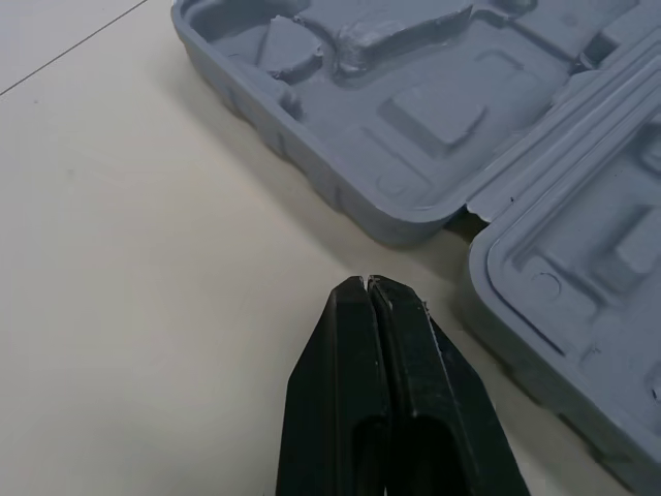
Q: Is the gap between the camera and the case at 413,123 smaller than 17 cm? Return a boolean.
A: true
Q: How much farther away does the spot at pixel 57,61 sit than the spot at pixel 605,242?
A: 4.8 cm
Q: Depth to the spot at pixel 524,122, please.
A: 13.8 cm
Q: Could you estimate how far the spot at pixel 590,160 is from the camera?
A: 11.1 cm
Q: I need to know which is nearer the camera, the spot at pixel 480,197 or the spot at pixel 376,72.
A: the spot at pixel 480,197
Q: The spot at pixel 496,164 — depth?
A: 11.1 cm
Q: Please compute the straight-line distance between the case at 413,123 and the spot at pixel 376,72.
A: 2.7 cm
